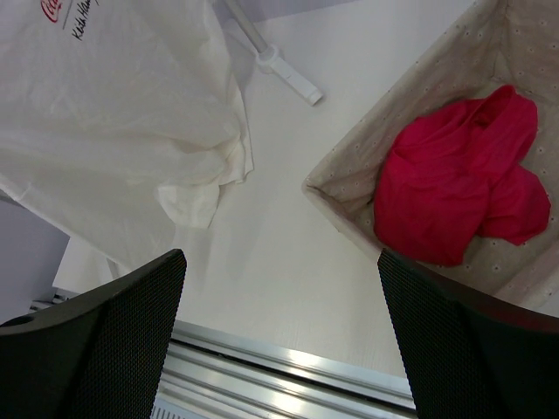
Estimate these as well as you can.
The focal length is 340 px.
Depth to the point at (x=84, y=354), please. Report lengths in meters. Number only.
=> 0.077
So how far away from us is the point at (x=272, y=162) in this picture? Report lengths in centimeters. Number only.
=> 65.1
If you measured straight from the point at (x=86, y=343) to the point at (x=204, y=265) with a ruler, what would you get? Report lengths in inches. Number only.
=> 22.6
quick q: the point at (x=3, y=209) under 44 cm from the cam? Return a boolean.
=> false
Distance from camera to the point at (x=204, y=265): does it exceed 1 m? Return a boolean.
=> false
